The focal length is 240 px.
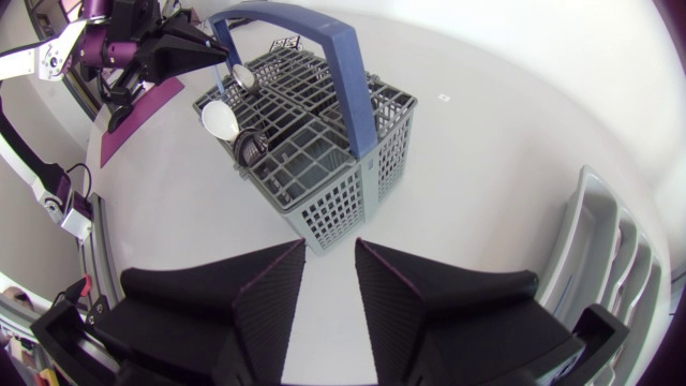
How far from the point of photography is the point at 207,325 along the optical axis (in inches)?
1.45

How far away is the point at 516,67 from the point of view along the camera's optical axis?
40.8cm

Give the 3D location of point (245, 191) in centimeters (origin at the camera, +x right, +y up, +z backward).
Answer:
(-12.0, -1.5, -32.0)

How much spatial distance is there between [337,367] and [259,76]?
12.72 inches

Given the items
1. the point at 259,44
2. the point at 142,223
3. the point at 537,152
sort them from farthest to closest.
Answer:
the point at 259,44, the point at 142,223, the point at 537,152

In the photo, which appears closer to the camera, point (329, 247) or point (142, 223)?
point (329, 247)

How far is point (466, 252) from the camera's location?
0.229m

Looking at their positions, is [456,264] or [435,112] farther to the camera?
[435,112]

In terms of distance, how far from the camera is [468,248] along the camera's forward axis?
9.10 inches

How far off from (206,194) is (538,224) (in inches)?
18.20

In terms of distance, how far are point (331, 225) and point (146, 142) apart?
518 mm

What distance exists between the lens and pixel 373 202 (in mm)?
239

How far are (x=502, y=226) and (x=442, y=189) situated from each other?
9.1cm

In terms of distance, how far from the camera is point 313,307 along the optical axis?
8.88 inches

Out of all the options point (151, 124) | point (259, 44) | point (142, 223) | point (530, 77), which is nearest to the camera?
point (142, 223)

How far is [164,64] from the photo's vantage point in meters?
0.182

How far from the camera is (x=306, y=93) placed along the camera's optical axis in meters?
0.223

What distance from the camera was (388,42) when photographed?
1.641 feet

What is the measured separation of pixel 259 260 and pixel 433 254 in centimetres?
21.6

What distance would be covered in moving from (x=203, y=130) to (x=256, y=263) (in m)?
0.436

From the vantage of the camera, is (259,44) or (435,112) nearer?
(435,112)

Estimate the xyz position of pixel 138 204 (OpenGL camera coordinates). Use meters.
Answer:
(-0.361, -0.044, -0.346)

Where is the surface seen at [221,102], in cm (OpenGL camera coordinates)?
(-9.6, 6.7, -18.6)
